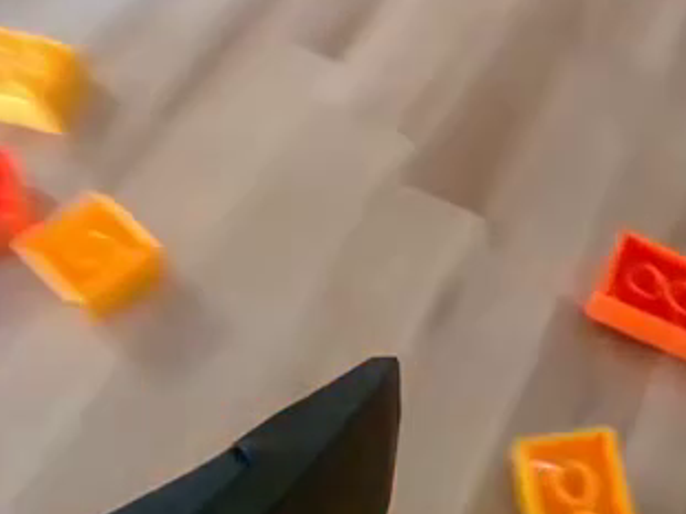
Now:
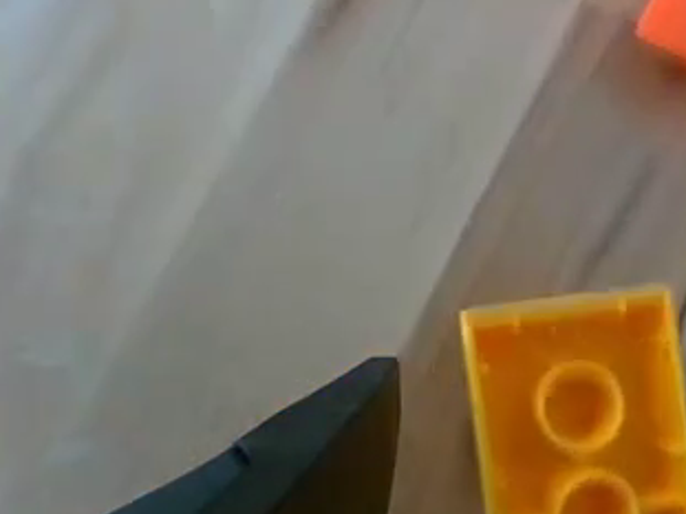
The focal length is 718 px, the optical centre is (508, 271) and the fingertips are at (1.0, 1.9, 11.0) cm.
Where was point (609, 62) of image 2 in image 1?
[572, 327]
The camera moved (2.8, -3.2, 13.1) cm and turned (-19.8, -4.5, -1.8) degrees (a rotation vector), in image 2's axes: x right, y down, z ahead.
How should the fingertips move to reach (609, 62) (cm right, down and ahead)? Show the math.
Same point in image 1: (572, 327)
Lens distortion: small, but the parallax is too slight for a reliable depth
Depth by eye ≈ 13.6 cm
Right of the camera = (x − centre x) × depth / focal length = (609 − 508) × 13.6 / 718 = 1.9 cm
Down from the camera = (y − centre y) × depth / focal length = (62 − 271) × 13.6 / 718 = -4.0 cm
From the fingertips = (right, down, depth) − fingertips = (1.9, -4.0, 13.6) − (1.0, 1.9, 11.0) = (0.9, -5.9, 2.6) cm
Between the fingers? no
